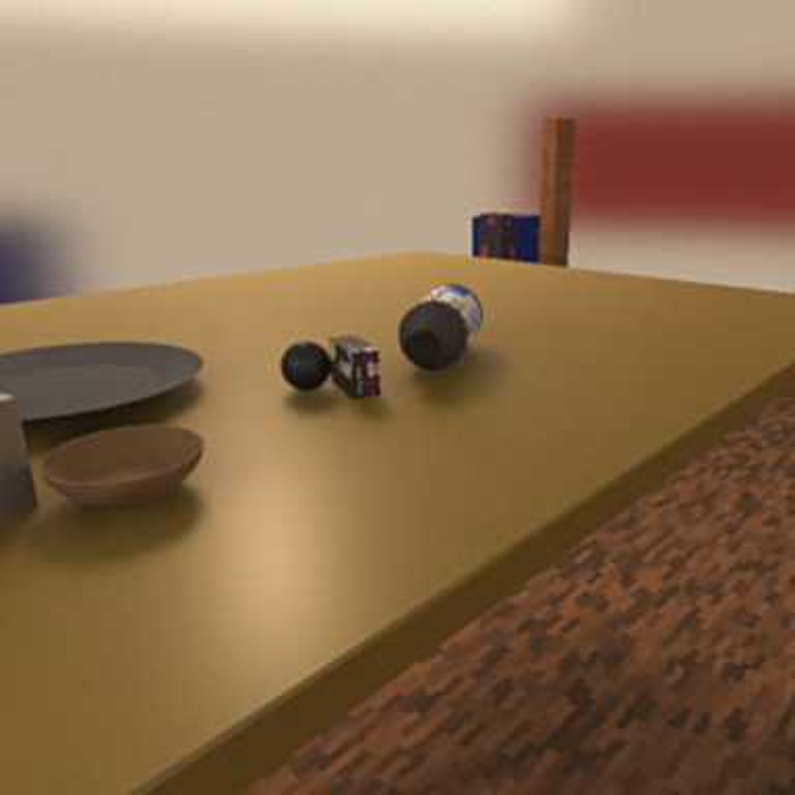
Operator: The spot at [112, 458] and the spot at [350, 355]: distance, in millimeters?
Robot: 198 mm
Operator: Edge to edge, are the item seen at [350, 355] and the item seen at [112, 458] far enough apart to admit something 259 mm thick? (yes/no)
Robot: No
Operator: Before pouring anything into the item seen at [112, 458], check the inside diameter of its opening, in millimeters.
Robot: 85 mm
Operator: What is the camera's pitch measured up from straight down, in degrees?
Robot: 71°
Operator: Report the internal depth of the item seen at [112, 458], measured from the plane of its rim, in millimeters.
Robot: 19 mm
